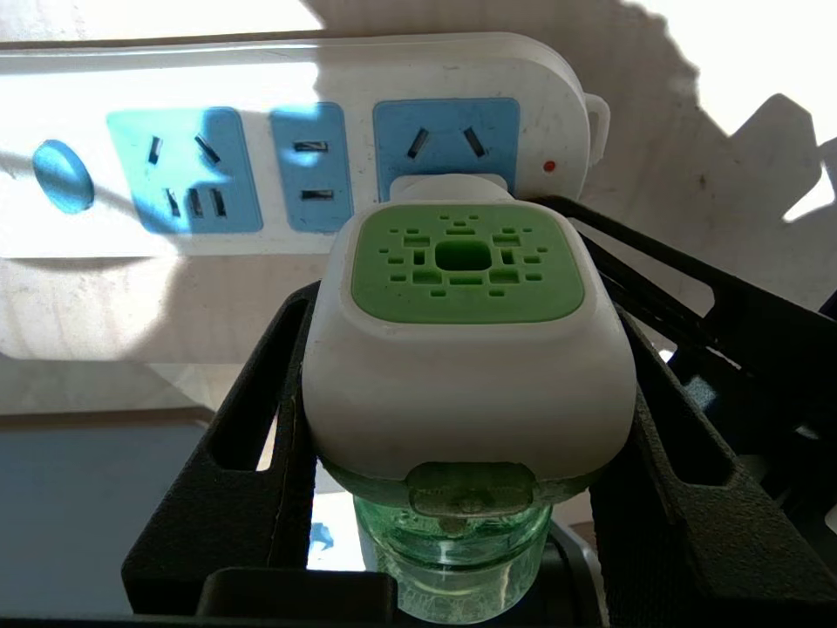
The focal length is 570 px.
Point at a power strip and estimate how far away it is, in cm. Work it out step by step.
Position in the image: (205, 149)
Endpoints: (252, 42), (260, 252)
Size in the image = sqrt((260 - 252)**2 + (252 - 42)**2) = 210 px
Physical size ~ 6.0 cm
Distance from the camera = focal length * physical size / size in the image = 570 * 6.0 / 210 = 16.3 cm
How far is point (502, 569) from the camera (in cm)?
11.4
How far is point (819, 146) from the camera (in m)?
0.192
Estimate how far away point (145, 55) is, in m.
0.158
